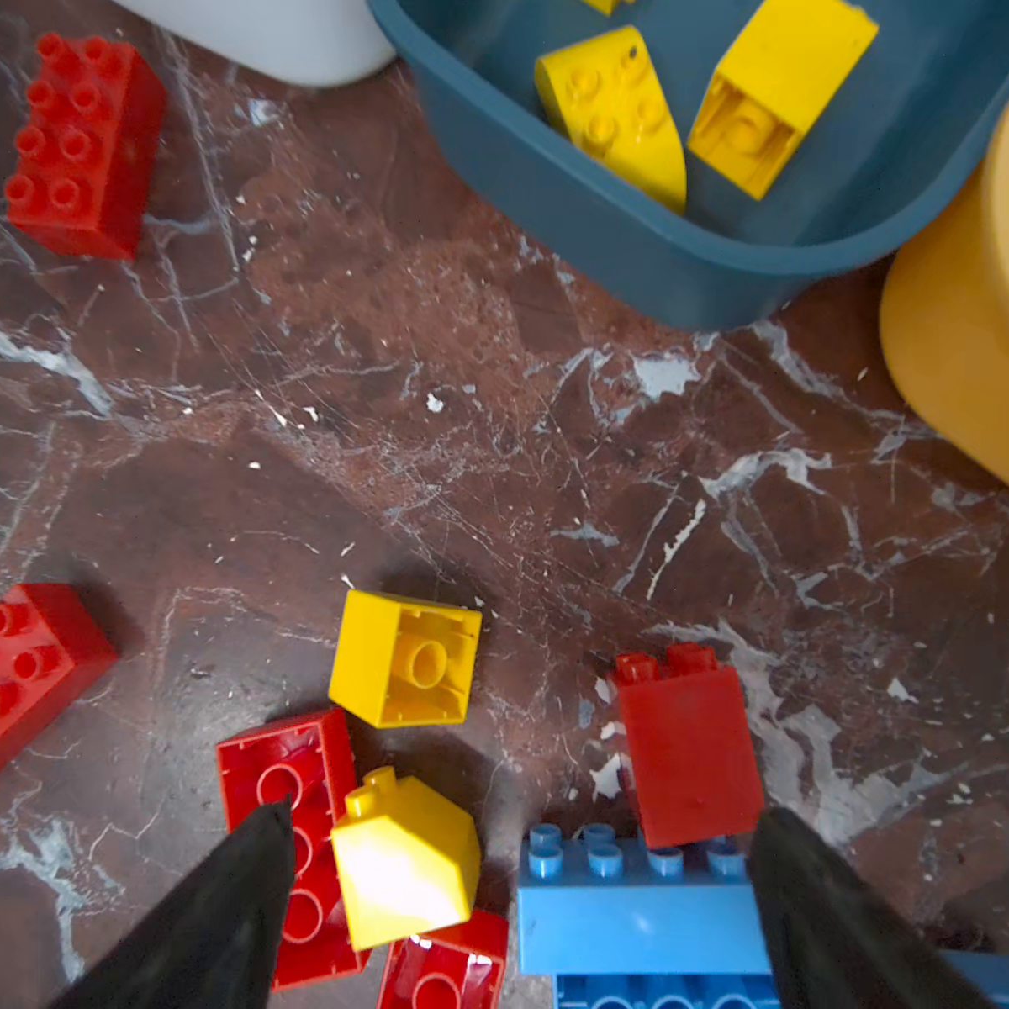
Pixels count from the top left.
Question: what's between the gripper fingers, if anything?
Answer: toy bricks, but no clear grip visible

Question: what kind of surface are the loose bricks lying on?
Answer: dark reddish-brown marble-look surface

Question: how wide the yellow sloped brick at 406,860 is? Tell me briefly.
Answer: Just about 39 millimeters.

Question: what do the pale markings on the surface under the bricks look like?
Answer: irregular white and grey veins

